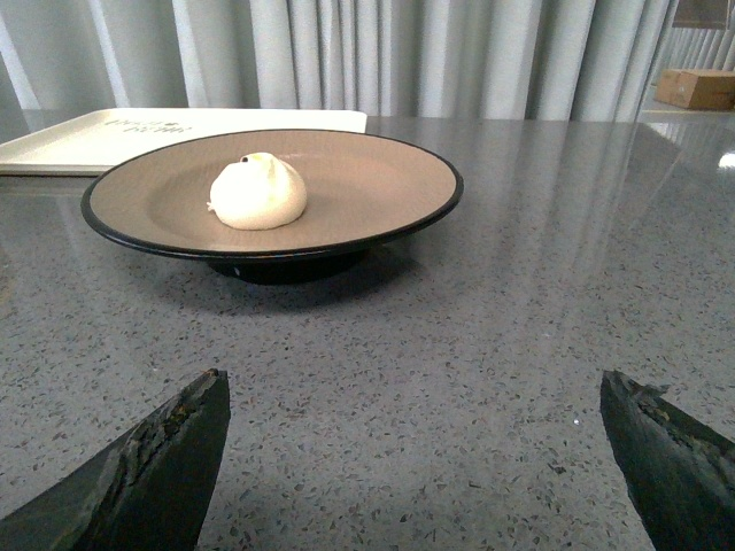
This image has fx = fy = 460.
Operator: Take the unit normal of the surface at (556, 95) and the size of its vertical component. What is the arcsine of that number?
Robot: 2°.
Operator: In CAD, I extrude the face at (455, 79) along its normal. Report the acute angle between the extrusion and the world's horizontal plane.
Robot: 0°.
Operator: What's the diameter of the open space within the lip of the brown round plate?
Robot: 20.1 centimetres.
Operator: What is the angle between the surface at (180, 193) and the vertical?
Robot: 57°.
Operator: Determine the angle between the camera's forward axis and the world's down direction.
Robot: 60°.
